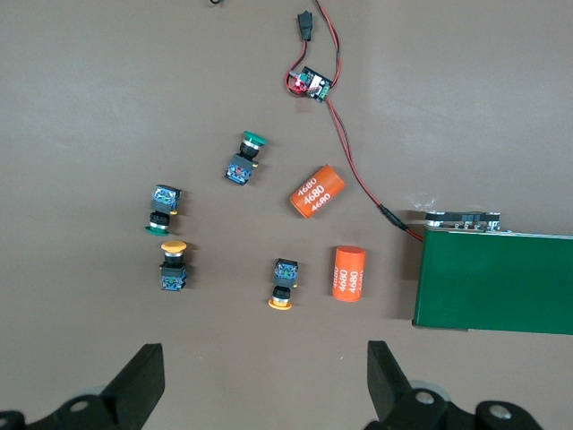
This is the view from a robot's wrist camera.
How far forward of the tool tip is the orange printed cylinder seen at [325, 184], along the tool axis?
The orange printed cylinder seen at [325, 184]: 363 mm.

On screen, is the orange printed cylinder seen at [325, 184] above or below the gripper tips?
The orange printed cylinder seen at [325, 184] appears above the gripper tips in the picture.

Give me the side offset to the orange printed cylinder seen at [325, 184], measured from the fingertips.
63 mm right to line up with the orange printed cylinder seen at [325, 184].

